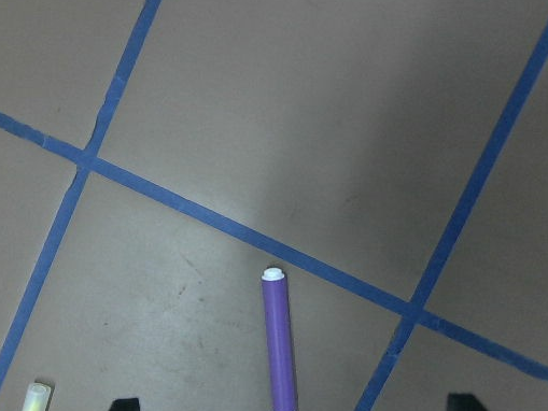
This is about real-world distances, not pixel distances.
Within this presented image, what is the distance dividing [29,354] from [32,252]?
0.243ft

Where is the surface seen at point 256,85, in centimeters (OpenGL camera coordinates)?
(-1.1, 7.8, -33.0)

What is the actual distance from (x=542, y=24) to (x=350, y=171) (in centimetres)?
14.9

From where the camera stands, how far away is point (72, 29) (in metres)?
0.331

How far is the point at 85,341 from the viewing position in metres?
0.342

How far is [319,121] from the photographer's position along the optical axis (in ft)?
1.084

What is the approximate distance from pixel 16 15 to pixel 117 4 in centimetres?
6.9

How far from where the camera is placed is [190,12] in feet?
1.077

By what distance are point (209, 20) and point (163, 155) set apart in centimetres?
9.2

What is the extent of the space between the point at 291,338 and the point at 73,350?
154 millimetres

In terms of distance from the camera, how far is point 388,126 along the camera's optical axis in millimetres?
330

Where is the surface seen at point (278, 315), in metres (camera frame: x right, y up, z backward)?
(0.003, -0.073, -0.327)

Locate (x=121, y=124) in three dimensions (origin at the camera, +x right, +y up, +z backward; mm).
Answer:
(-103, 54, -333)

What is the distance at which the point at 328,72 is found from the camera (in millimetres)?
329

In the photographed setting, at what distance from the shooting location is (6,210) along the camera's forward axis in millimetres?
338

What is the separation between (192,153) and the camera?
1.094ft

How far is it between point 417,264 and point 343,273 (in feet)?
0.159

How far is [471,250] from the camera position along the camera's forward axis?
33.3 cm
